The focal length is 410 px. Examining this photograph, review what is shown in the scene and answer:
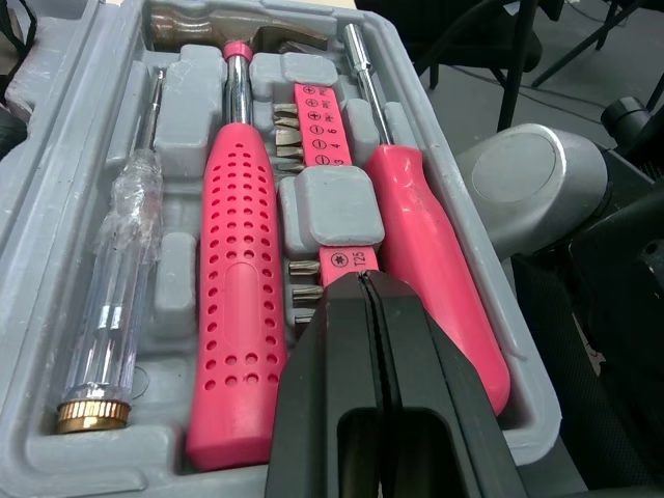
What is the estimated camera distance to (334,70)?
163mm

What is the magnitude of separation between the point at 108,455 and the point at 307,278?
5.8cm

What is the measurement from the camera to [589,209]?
25.6 centimetres

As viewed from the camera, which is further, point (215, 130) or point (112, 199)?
point (215, 130)

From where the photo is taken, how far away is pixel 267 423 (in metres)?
0.080

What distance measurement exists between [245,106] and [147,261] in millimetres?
69

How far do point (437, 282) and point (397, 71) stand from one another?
114 millimetres

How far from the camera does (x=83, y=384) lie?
0.269ft

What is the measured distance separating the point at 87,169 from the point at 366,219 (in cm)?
7.8

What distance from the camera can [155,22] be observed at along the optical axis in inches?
6.49

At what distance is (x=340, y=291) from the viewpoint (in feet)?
0.271

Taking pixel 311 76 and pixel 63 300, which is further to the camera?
pixel 311 76

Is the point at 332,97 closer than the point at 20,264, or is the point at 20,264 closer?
the point at 20,264

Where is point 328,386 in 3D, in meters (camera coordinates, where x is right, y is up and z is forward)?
(0.000, -0.020, 0.060)

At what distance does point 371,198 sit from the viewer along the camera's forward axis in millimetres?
119

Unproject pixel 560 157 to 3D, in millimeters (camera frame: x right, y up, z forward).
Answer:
(147, 60, 257)

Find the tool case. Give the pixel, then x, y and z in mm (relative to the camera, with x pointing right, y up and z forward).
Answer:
(31, 208), at (-74, 11, 101)

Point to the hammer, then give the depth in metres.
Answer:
[240, 323], 0.092 metres

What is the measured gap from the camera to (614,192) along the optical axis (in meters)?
0.268
